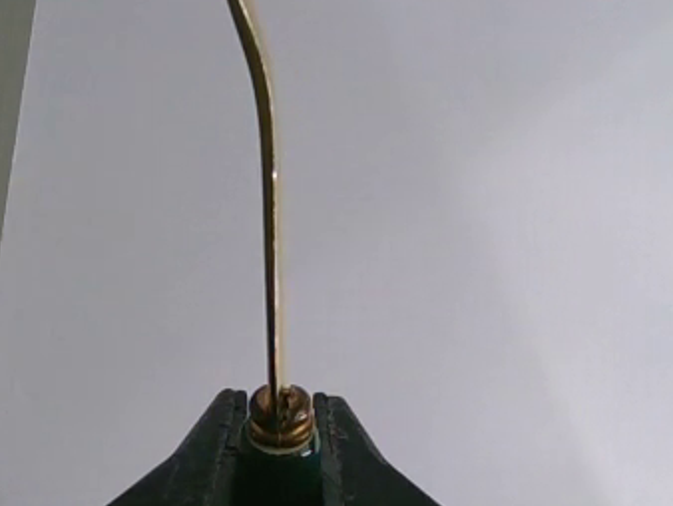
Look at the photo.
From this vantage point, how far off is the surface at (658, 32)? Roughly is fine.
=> 27 inches
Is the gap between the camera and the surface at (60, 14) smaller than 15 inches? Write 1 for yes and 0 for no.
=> 0
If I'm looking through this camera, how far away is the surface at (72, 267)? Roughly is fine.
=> 28 inches
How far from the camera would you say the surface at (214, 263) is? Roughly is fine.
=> 28 inches
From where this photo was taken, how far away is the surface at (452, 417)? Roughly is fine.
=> 30 inches
